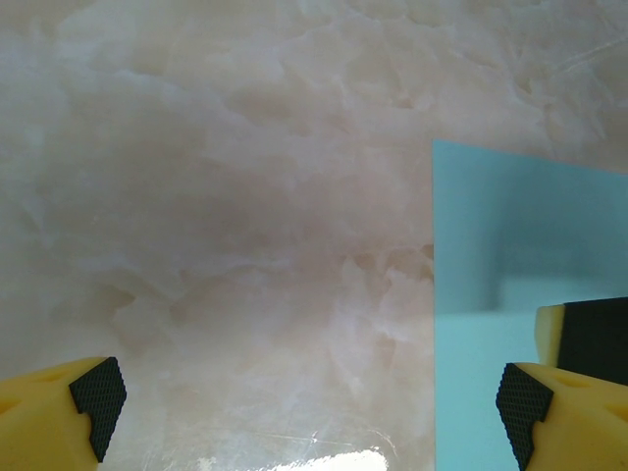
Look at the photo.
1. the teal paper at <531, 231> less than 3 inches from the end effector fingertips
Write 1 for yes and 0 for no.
0
